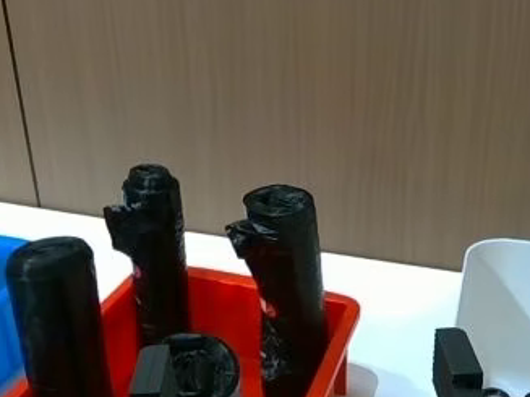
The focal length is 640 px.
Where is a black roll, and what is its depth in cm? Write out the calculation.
Location: (52, 284)
Edges: (26, 373), (106, 362)
Apparent size = √((106 - 26)² + (373 - 362)²) = 81 px
Physical size ≈ 4.2 cm
Depth = focal length × physical size / apparent size = 640 × 4.2 / 81 = 33.2 cm
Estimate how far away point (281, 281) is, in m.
0.400
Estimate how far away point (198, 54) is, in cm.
62.7
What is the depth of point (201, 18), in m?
0.613
